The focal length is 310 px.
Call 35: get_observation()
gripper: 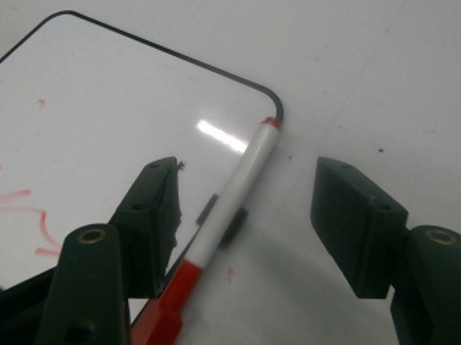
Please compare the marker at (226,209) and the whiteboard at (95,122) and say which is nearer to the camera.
the marker
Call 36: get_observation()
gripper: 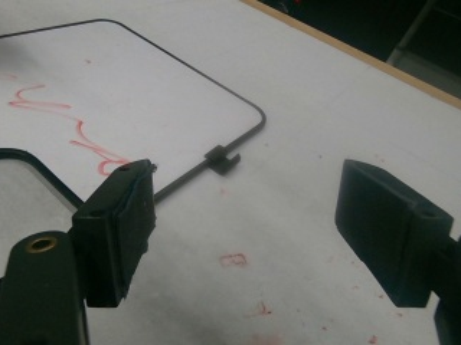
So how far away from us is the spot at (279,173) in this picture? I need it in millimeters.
217 mm
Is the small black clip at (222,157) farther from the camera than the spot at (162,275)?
yes
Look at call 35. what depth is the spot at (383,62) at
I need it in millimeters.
172 mm
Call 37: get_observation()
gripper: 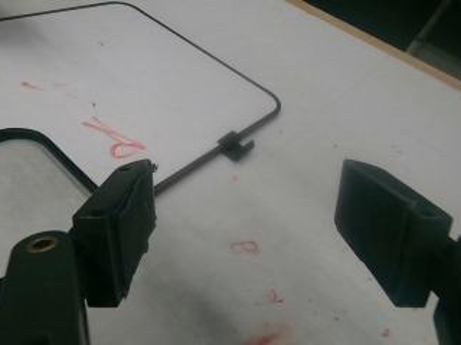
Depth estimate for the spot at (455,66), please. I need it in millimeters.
1402 mm
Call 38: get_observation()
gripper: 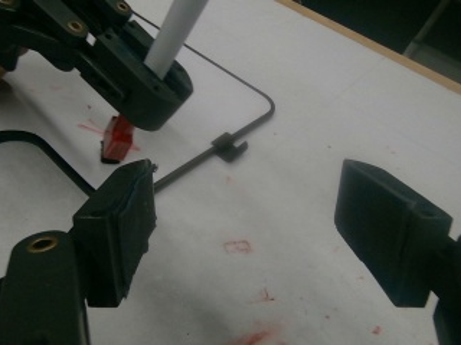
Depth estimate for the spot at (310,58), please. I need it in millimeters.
338 mm
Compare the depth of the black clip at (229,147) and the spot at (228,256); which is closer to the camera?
the spot at (228,256)
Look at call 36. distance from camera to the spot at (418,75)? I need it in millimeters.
1489 mm
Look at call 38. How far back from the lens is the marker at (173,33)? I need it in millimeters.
116 mm
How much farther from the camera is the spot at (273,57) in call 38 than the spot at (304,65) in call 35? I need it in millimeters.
140 mm
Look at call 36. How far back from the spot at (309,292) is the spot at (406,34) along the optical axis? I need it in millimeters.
1268 mm
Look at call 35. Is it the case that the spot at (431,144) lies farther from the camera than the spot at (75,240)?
yes
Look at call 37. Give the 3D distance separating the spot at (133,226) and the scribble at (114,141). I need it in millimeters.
115 mm
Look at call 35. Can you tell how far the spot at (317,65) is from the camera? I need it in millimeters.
178 mm
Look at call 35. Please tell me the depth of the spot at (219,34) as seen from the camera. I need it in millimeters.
201 mm
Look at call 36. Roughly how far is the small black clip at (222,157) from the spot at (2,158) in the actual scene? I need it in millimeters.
127 mm
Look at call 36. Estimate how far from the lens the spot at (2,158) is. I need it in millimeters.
168 mm
